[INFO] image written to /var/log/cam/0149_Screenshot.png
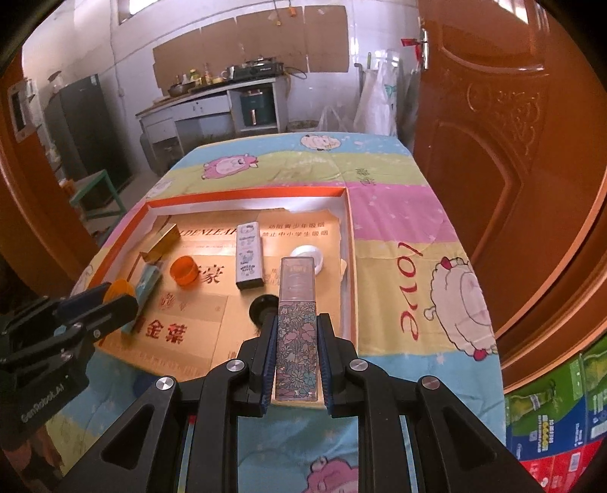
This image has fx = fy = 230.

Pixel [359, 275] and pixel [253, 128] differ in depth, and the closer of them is pixel [359, 275].
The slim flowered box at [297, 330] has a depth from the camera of 11.2 cm.
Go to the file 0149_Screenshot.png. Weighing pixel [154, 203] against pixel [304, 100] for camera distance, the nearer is pixel [154, 203].
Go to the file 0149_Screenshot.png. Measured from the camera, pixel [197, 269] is 22.7 cm away.
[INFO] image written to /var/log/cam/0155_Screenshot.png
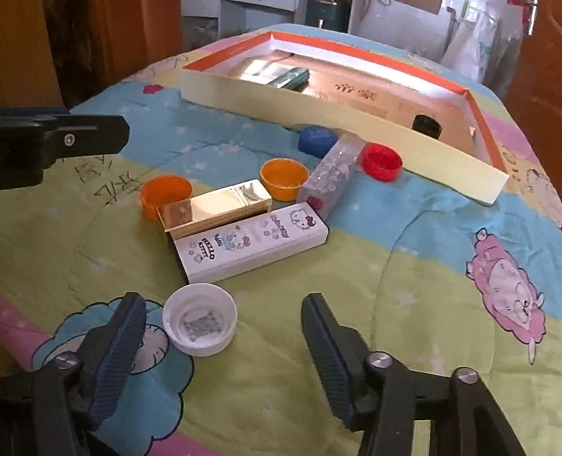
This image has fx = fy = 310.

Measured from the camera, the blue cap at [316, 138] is 22.3 cm away.
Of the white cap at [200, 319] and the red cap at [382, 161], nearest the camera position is the white cap.
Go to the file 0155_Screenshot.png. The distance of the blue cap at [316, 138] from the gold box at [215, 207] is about 10.5 cm.
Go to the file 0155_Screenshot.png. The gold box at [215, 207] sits 15.7 cm from the camera.
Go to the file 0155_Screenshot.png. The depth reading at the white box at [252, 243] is 15.0 cm.
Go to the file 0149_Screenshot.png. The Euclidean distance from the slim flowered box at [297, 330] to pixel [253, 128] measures 175.2 cm.
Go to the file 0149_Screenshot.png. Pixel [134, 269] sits 24.2 cm from the camera.
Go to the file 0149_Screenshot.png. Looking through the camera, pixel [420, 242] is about 24.3 cm away.
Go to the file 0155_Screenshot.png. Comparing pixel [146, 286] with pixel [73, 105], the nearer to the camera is pixel [146, 286].
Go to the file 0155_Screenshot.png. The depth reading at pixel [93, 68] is 26.3 cm.
